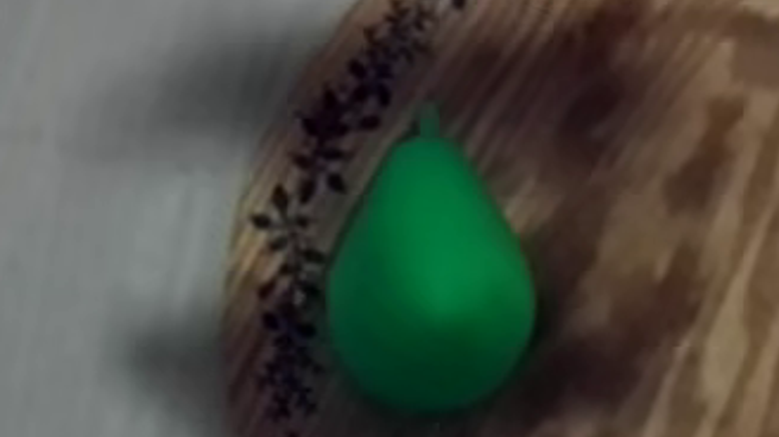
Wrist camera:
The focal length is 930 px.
Input: How broad is the pear at pixel (431, 279)? Give it in mm. Number only.
Output: 61
Input: Need depth of the pear at pixel (431, 279) from the camera. Give it in mm. Number only.
Output: 254
